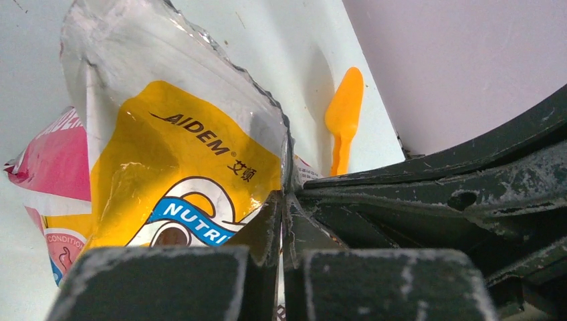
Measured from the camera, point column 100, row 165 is 11.7 cm away.
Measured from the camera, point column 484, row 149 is 11.2 cm away.
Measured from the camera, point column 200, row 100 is 11.9 cm away.
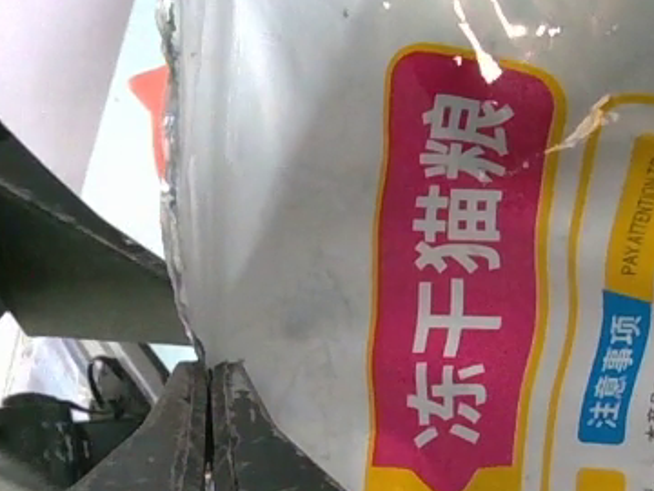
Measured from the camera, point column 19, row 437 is 53.3 cm away.
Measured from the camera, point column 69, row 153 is 80.9 cm away.
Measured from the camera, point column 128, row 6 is 77.0 cm away.
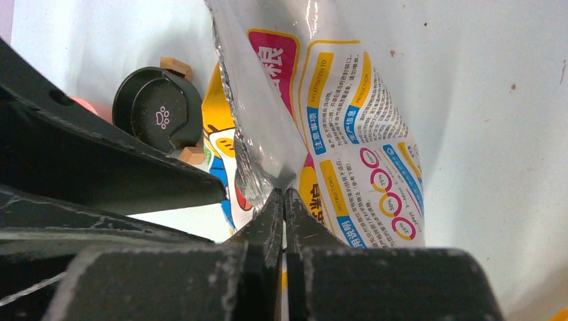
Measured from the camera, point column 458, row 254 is 3.5 cm away.
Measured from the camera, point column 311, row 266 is 3.6 cm away.
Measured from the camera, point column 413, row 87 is 34.4 cm away.
